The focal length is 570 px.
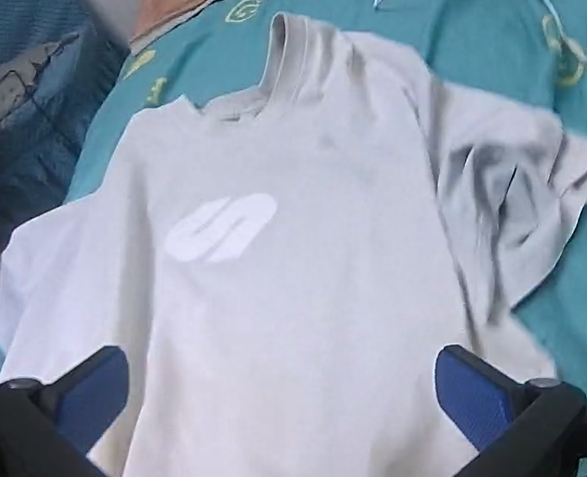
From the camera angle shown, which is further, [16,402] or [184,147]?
[184,147]

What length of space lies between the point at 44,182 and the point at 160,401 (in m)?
0.898

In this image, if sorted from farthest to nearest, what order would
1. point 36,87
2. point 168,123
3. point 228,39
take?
1. point 36,87
2. point 228,39
3. point 168,123

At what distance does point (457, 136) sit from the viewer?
14.81 inches

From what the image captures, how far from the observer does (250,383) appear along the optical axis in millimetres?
308

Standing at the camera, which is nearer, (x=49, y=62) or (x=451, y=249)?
(x=451, y=249)

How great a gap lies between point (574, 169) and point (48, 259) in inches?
17.51

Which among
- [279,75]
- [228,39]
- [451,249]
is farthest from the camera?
[228,39]

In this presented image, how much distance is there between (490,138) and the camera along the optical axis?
0.359 m

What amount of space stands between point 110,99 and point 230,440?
63.3cm

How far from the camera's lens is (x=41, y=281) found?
0.460 m

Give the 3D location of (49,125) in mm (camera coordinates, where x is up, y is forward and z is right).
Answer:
(213, 996, -465)

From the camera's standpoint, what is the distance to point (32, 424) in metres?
0.077

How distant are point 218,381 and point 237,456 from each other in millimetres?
48

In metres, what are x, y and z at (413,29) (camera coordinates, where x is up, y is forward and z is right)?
(0.209, 0.534, 0.121)

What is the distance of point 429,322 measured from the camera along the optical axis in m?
0.284

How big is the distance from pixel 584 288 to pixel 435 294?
0.089 m

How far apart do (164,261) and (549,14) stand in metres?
0.406

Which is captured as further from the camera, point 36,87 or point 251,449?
point 36,87

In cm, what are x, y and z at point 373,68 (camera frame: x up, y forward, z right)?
(14.1, 45.2, 6.6)

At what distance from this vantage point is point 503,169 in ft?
1.049

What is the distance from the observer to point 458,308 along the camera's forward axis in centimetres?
27.7

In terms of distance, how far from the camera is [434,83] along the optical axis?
1.339 ft
